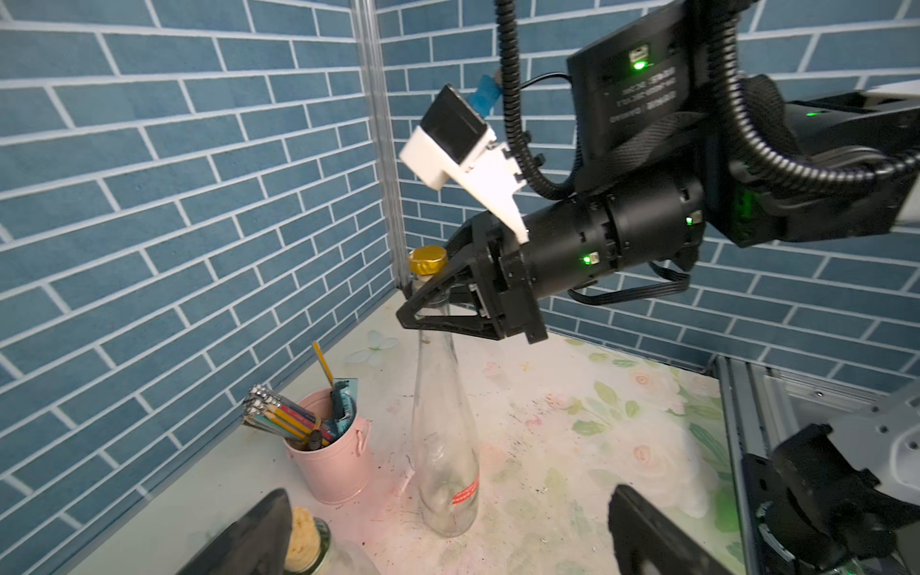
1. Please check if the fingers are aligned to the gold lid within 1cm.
No
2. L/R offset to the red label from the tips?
Right by 2.0cm
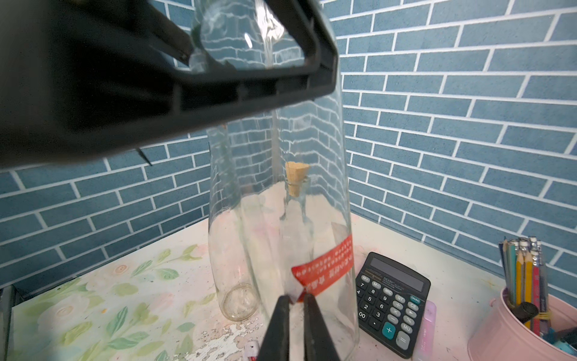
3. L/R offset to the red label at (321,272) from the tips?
Right by 1.4cm
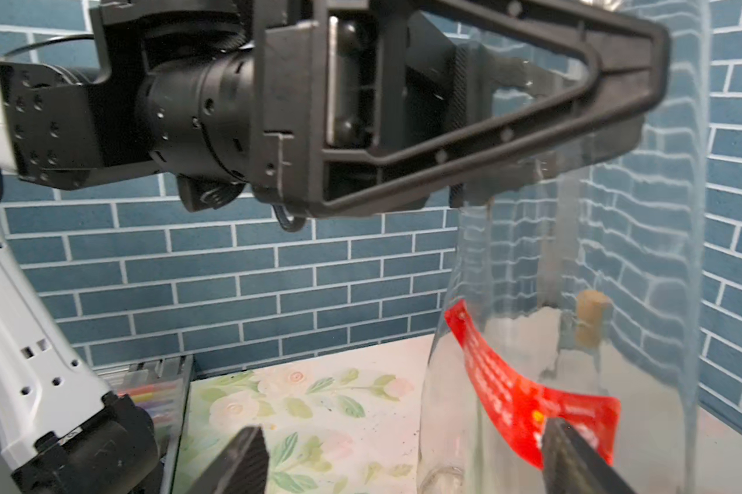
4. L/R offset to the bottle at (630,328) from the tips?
Right by 5.9cm
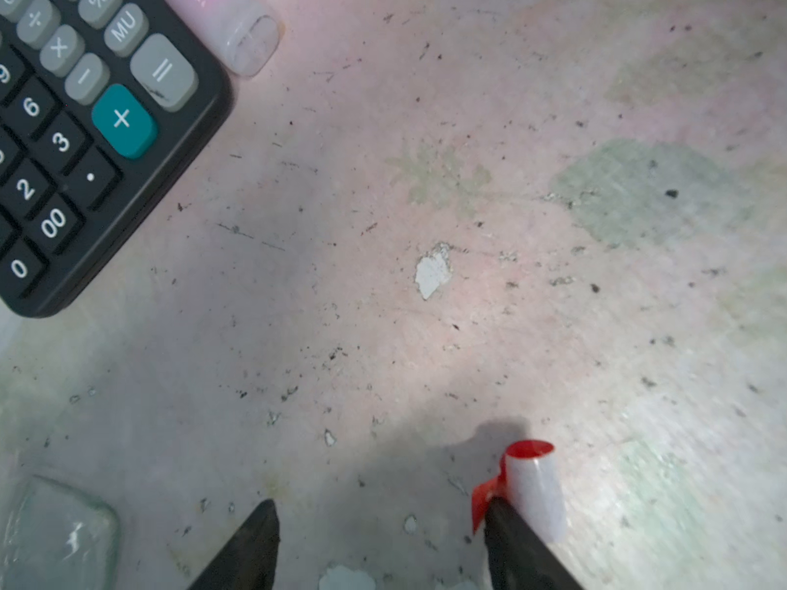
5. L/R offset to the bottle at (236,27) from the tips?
Left by 5.3cm
